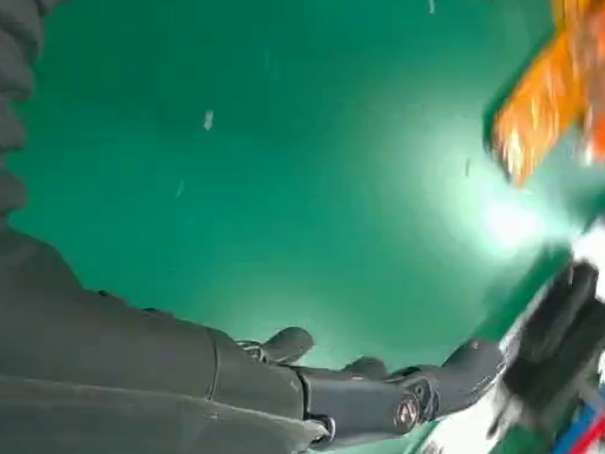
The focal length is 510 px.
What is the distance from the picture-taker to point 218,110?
0.270m

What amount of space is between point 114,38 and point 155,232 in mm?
103

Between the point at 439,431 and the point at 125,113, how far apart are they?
79.0 cm

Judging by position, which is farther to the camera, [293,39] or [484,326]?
[484,326]

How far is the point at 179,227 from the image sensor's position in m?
0.295

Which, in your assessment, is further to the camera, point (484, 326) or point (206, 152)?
point (484, 326)

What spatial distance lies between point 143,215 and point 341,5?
0.155m

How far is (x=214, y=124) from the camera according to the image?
27.2 centimetres

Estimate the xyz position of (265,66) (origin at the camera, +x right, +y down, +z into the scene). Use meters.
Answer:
(-0.018, -0.084, 0.273)

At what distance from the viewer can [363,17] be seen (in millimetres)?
293

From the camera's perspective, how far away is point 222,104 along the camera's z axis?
10.61 inches

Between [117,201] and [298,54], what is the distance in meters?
0.121

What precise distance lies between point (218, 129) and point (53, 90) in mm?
79

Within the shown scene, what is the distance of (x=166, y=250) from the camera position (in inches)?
11.73

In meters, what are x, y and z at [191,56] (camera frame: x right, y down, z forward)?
(-0.050, -0.079, 0.246)

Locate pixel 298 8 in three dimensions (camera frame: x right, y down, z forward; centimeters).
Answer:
(-0.1, -11.2, 26.6)

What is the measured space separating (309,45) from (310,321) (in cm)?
22.9

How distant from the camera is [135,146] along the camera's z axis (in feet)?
0.834

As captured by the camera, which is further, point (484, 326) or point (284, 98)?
point (484, 326)

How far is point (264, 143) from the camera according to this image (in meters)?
0.299

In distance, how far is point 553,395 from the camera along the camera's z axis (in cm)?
87.0
